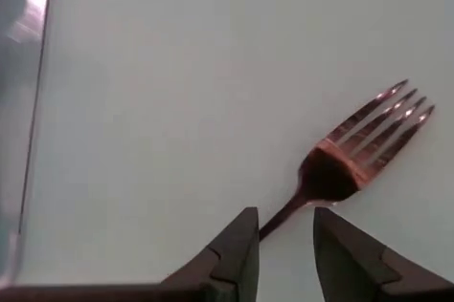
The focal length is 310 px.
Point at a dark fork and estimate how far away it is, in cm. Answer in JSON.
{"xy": [340, 167], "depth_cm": 13.7}
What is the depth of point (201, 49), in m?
0.163
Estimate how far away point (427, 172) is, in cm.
13.9
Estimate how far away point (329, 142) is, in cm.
13.8
